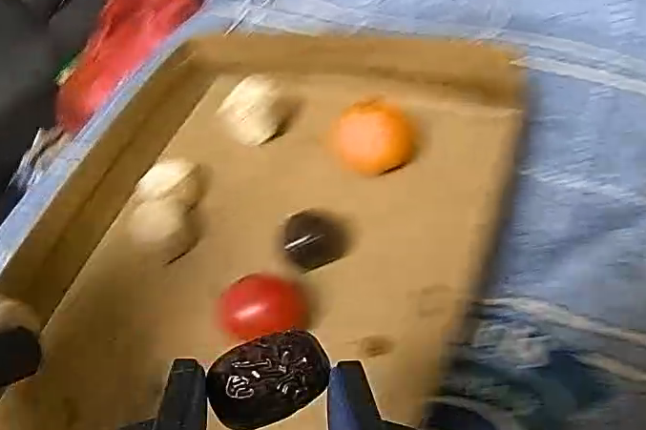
Prompt: Turning the picture a quarter turn clockwise, is the orange seen at (x=372, y=132) then above or below the tomato seen at (x=260, y=304)?
Response: Below.

Prompt: Which direction, left or right, should a viewer glance to move from the tomato seen at (x=260, y=304) over to the orange seen at (x=372, y=132) in this picture?
Response: Right.

Prompt: Going from the top of the image toward the bottom, which do you get to later: the orange seen at (x=372, y=132) or the tomato seen at (x=260, y=304)?
Response: The tomato.

